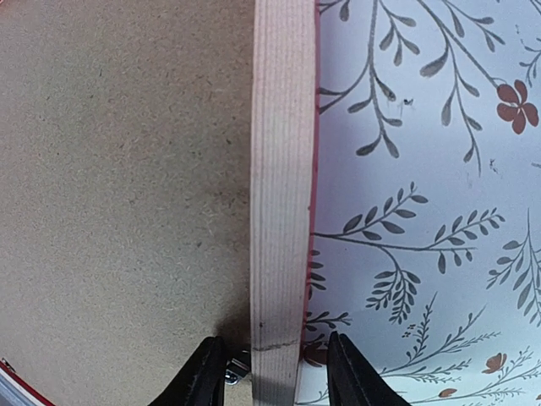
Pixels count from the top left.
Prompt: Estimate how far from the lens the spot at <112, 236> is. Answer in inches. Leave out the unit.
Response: 4

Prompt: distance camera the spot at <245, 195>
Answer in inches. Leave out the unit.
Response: 4

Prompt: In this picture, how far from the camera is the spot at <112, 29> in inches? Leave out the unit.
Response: 3

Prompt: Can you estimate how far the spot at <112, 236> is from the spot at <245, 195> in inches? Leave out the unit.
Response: 2

